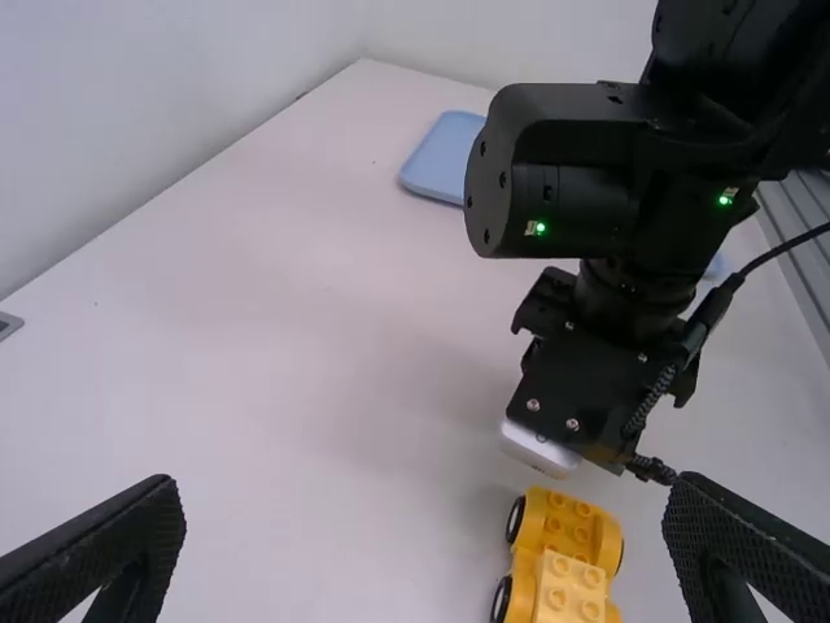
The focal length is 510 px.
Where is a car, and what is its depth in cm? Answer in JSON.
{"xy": [567, 530], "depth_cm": 28.8}
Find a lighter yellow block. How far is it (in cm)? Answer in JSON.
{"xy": [571, 591], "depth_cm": 24.5}
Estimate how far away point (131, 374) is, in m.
0.340
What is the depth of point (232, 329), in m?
0.385
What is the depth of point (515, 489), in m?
0.324
